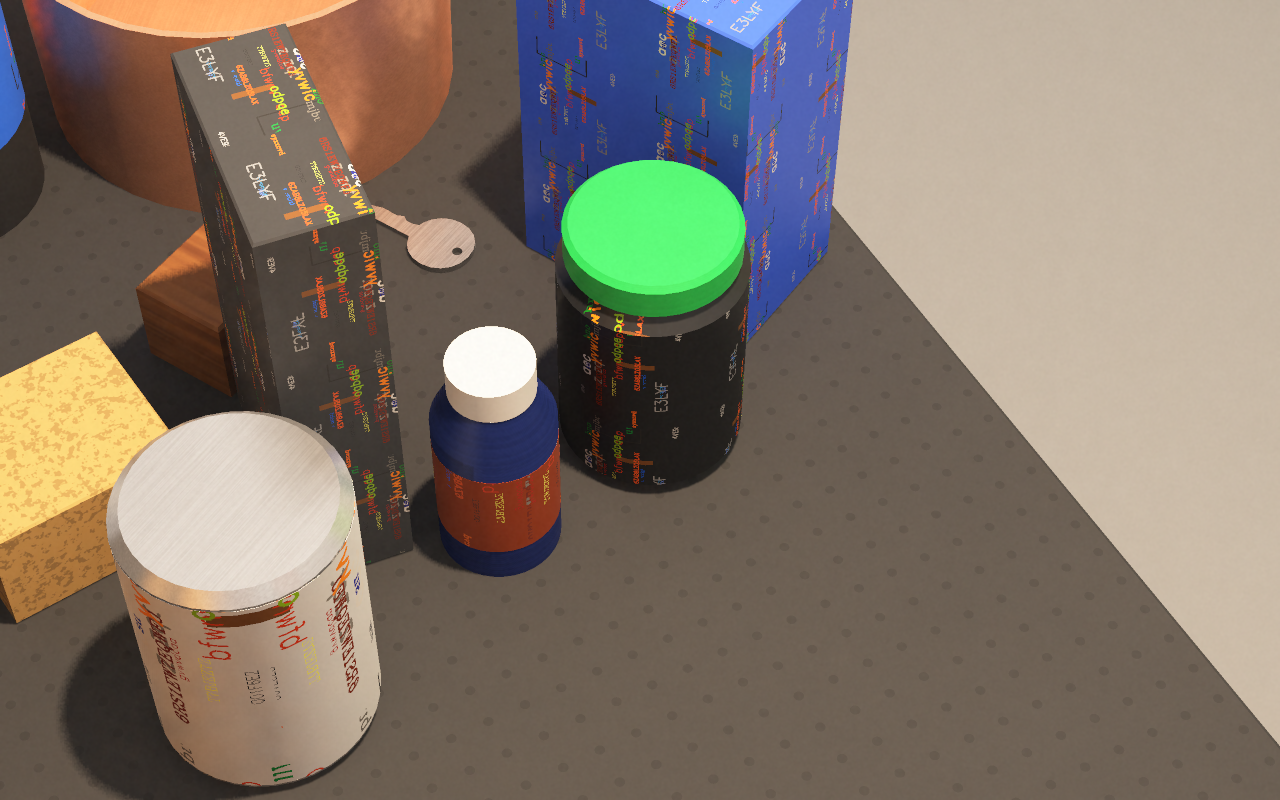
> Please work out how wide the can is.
0.071 m
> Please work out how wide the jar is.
0.064 m
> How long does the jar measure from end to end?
0.117 m
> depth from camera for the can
0.685 m
